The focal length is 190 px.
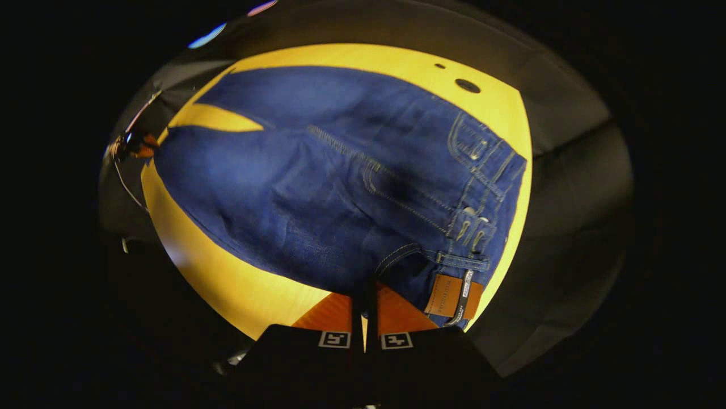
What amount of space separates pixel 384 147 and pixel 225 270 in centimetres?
26.5

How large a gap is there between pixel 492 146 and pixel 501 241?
0.138 metres

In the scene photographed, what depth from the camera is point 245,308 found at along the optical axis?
0.170 metres

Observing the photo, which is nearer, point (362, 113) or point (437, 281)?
point (437, 281)

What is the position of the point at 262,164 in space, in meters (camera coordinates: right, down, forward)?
(-0.114, -0.057, 0.175)

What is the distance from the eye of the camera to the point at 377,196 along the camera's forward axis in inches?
6.56

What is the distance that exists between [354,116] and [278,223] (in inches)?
6.17

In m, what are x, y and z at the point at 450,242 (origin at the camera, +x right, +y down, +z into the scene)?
(0.079, 0.034, 0.150)

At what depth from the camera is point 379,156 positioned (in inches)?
6.89

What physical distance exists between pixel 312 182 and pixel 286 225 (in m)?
0.054

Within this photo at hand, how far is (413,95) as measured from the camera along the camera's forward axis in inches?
7.80

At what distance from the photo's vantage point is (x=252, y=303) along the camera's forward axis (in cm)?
17.1

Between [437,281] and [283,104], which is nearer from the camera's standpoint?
[437,281]

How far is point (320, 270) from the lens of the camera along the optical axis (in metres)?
0.151

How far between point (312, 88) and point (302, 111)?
49mm

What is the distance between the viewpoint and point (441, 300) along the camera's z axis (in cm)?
13.2

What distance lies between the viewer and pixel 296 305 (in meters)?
0.169

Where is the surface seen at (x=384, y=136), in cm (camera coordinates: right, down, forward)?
(2.3, -9.3, 18.8)

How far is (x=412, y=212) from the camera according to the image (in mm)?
160

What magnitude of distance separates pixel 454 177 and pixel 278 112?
23.2cm
